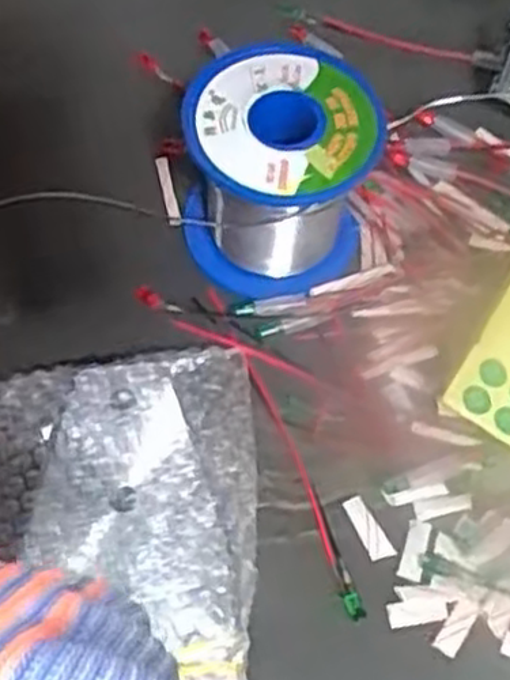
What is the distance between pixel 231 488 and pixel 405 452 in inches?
2.56

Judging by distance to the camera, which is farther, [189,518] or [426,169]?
[426,169]

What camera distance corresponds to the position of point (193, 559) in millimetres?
251

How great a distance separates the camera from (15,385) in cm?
30.1

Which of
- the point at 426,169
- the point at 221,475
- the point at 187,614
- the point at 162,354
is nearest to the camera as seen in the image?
the point at 187,614

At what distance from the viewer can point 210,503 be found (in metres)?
0.266

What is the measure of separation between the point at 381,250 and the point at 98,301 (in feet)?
0.352

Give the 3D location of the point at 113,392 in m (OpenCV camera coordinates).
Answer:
(-0.046, 0.017, 0.292)

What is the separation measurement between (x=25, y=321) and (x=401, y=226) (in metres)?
0.145

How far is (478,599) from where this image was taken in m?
0.278

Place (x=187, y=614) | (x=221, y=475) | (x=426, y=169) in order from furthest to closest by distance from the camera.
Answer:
1. (x=426, y=169)
2. (x=221, y=475)
3. (x=187, y=614)

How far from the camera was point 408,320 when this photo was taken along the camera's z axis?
1.079 ft

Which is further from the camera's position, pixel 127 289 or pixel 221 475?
pixel 127 289

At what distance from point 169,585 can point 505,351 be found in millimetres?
137

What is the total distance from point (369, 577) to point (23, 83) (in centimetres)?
24.2

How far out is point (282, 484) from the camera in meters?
0.295

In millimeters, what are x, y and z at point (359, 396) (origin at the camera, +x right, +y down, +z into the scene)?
(36, 19, 314)

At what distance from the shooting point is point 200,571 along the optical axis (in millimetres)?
250

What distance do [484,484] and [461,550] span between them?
2.3cm

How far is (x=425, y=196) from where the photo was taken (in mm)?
349

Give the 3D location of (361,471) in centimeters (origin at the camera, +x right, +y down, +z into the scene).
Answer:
(3.5, 4.3, 29.9)

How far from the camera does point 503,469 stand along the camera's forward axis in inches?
11.61

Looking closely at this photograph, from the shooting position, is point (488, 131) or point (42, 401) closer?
point (42, 401)
